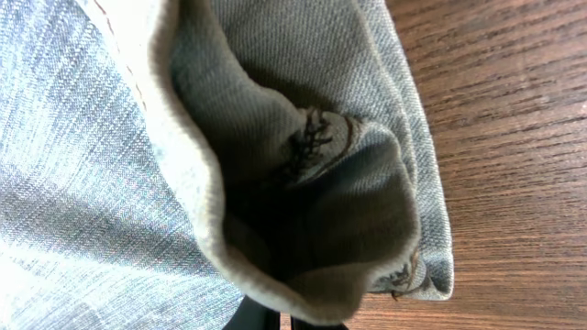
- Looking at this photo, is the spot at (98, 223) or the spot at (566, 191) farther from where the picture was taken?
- The spot at (98, 223) is the farther one.
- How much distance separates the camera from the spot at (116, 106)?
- It's roughly 3.0 inches from the lens.
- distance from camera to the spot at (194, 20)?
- That's 2.4 inches.
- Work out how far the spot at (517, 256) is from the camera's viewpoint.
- That's 3.0 inches.
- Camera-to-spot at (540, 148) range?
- 2.4 inches from the camera.
